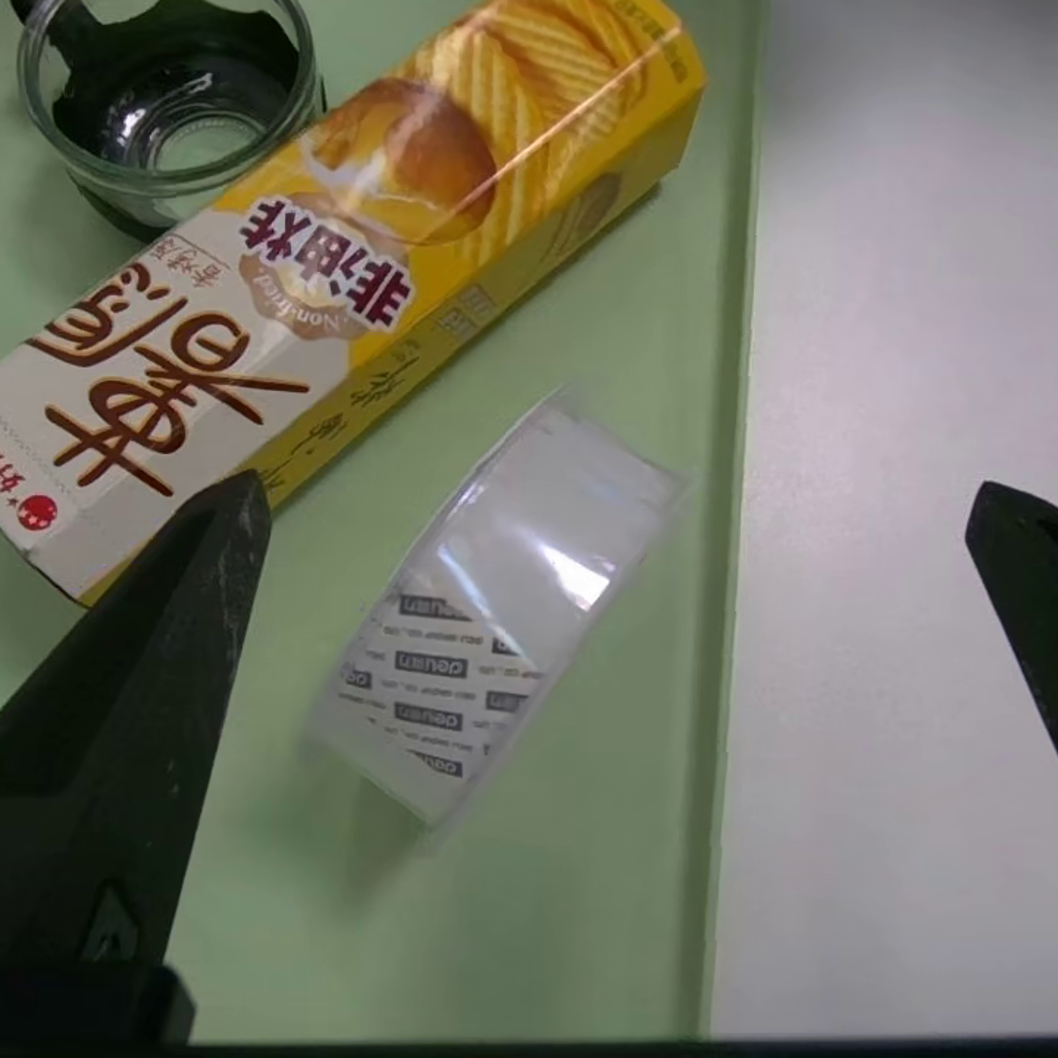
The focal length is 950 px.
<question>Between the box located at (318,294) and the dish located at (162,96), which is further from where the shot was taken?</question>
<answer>dish</answer>
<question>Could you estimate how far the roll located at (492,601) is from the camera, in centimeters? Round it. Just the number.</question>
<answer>17</answer>
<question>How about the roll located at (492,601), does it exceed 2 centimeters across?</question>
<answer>Yes.</answer>
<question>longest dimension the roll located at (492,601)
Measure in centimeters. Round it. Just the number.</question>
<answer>8</answer>
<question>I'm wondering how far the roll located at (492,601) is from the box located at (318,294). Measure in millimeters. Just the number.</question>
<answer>97</answer>
